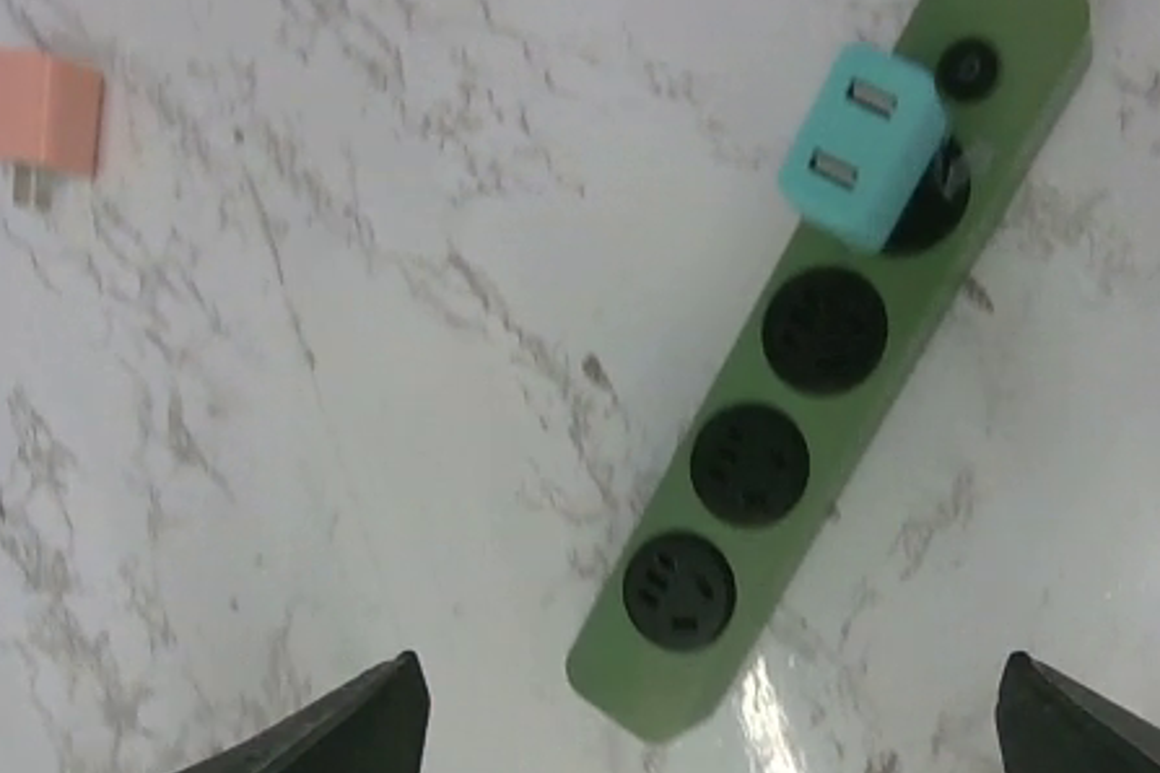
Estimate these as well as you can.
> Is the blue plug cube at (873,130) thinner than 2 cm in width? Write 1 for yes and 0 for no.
0
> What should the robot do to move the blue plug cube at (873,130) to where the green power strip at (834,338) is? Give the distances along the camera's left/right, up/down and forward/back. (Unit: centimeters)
0.3 to the left; 3.8 down; 5.4 forward
